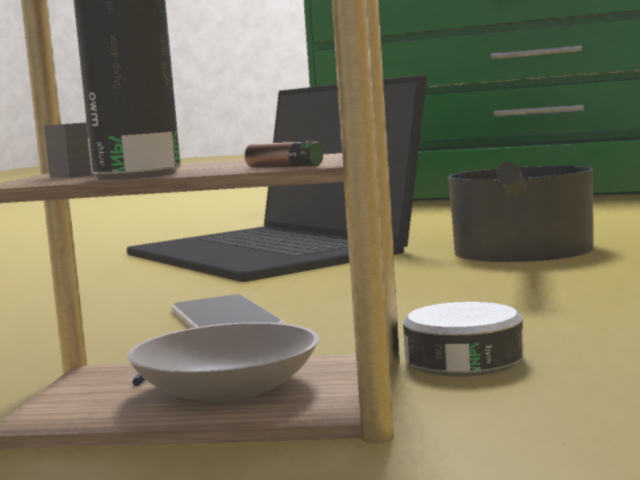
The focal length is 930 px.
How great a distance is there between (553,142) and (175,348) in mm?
1394

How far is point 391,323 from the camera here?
67.0cm

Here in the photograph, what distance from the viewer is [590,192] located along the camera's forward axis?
1.08m

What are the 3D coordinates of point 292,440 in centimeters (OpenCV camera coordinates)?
(-1.6, 11.6, 53.8)

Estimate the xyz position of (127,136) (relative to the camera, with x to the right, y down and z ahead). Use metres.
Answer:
(-0.110, -0.059, 0.535)

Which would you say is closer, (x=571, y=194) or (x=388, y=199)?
(x=388, y=199)

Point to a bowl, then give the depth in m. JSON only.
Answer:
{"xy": [224, 354], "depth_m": 0.665}

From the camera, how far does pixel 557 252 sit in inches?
41.54

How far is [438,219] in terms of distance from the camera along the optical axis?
1485mm

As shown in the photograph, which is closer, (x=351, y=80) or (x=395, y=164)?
(x=351, y=80)

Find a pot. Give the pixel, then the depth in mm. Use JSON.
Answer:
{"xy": [523, 215], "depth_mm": 1047}

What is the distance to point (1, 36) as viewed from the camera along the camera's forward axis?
14.868 feet

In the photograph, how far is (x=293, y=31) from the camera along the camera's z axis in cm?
418.9

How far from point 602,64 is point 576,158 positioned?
180mm

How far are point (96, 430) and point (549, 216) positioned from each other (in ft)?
2.11

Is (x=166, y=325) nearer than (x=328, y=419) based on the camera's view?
No

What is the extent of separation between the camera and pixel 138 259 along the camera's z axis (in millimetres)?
1286

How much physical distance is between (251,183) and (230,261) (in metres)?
0.62

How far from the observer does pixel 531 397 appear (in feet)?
1.91
